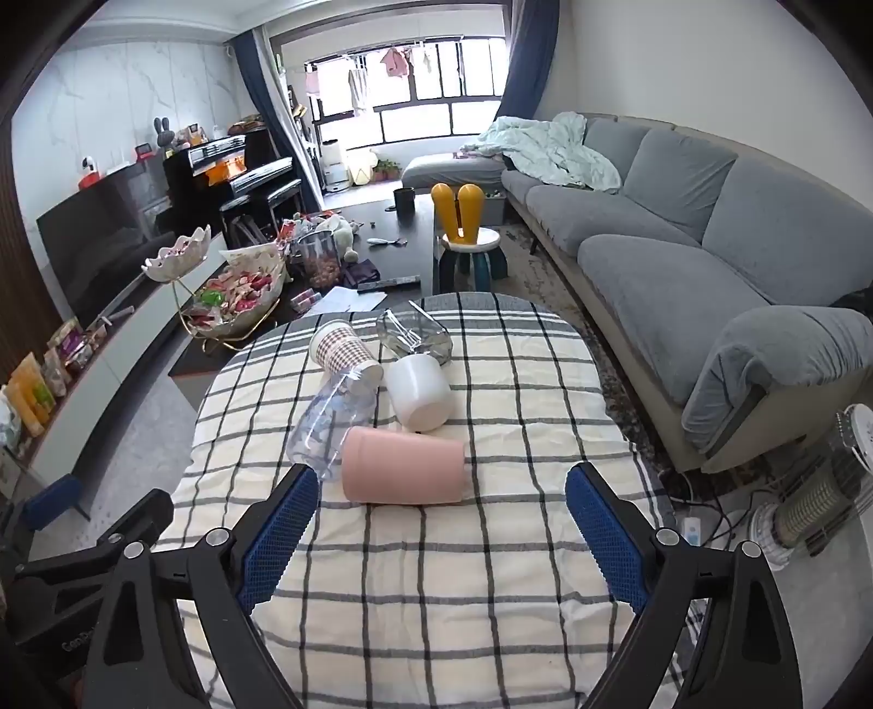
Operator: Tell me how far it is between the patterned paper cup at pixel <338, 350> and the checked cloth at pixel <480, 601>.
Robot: About 12.8 inches.
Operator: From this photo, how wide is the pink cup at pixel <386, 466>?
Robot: About 2.6 inches.
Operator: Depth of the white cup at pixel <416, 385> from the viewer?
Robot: About 14.0 inches.
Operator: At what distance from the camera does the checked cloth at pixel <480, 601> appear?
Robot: About 9.5 inches.
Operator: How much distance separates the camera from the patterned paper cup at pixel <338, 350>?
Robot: About 16.1 inches.
